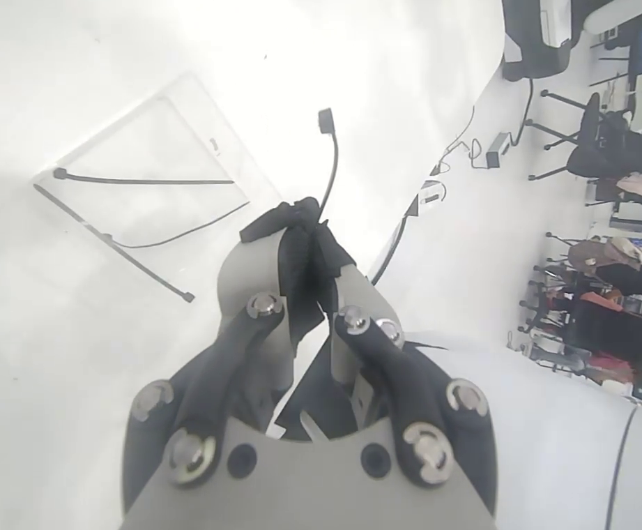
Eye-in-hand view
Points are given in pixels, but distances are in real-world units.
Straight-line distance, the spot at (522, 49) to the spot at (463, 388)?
2380mm
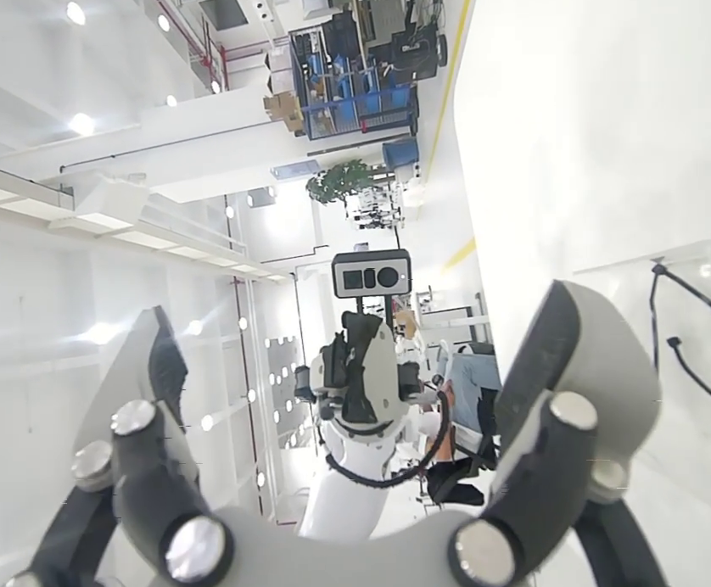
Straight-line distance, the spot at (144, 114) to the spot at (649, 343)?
6421mm
